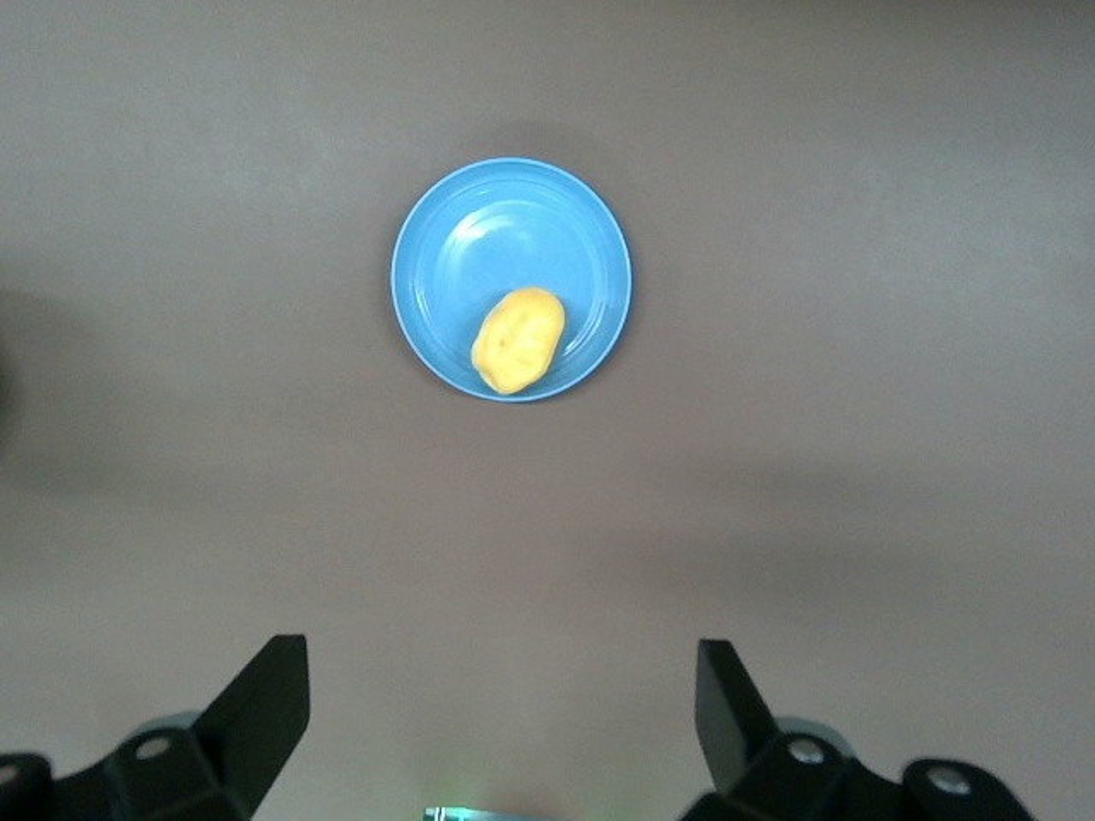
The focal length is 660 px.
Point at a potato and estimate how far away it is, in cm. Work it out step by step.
Location: (515, 337)
Edge pixels: (494, 388), (543, 290)
Size in pixels = sqrt((543 - 494)^2 + (388 - 290)^2) = 110 px
Actual size: about 8.9 cm
Distance from the camera = focal length * actual size / size in pixels = 660 * 8.9 / 110 = 53.4 cm
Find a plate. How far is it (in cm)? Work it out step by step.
Location: (497, 230)
Edge pixels: (390, 281), (632, 281)
Size in pixels = 632 - 390 = 242 px
Actual size: about 20.1 cm
Distance from the camera = focal length * actual size / size in pixels = 660 * 20.1 / 242 = 54.8 cm
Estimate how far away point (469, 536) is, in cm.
62.1
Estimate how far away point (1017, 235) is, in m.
0.567
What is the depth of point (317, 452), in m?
0.606
